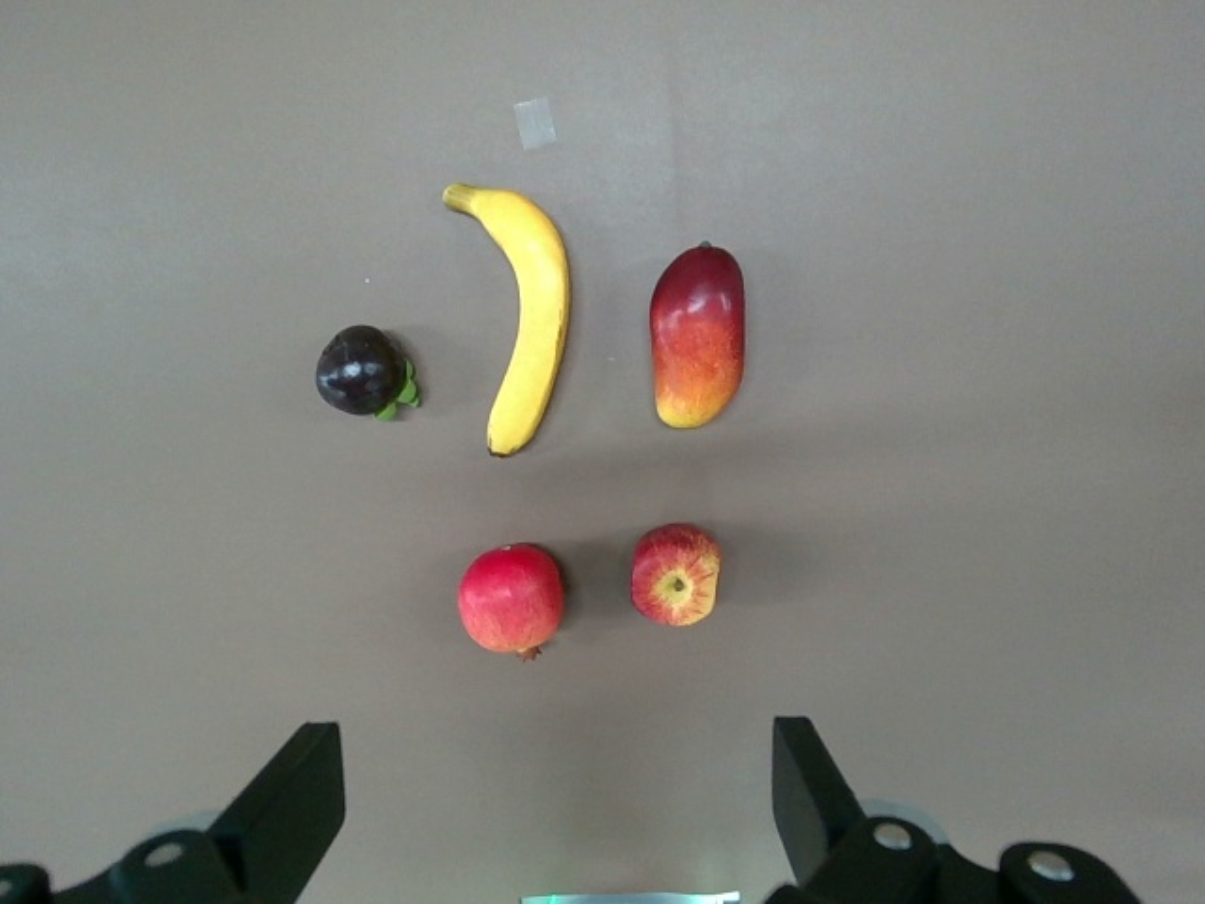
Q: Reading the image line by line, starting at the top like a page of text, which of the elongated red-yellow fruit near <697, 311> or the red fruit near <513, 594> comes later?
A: the red fruit
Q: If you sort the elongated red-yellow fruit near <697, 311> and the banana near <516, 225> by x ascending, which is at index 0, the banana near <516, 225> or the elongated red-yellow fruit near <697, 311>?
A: the banana
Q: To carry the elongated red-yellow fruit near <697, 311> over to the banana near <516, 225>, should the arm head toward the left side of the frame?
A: yes
